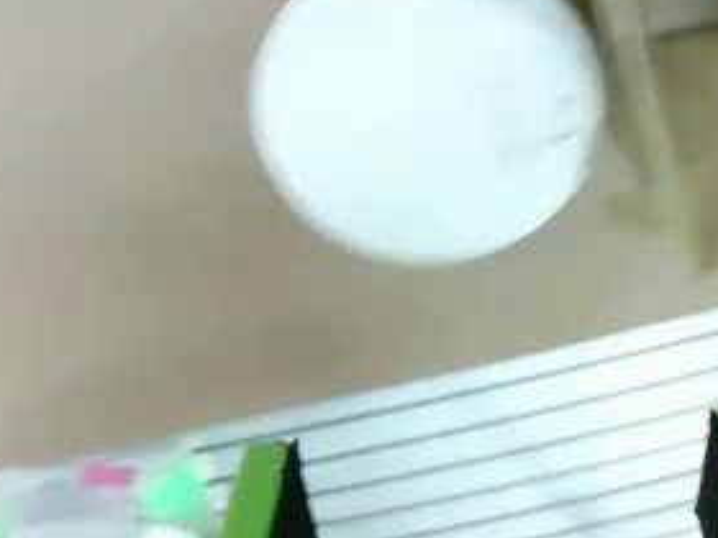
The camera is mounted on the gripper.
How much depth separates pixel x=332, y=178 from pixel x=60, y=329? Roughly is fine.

Pixel x=60, y=329 is 226 mm farther back.

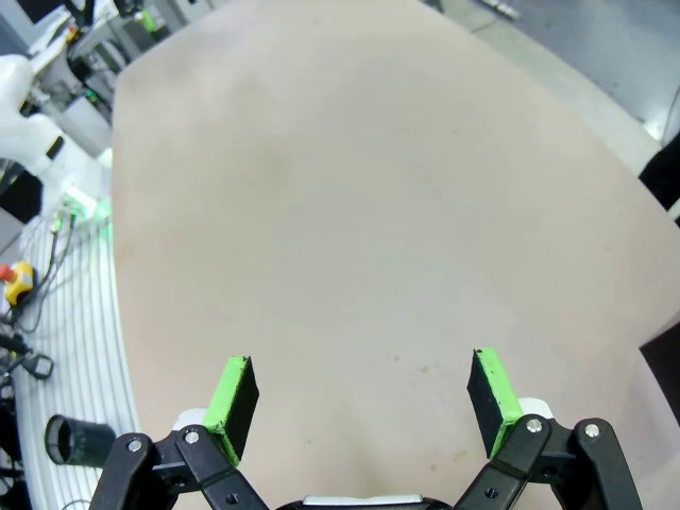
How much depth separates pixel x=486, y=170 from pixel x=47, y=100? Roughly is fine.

Pixel x=47, y=100 is 1228 mm farther back.

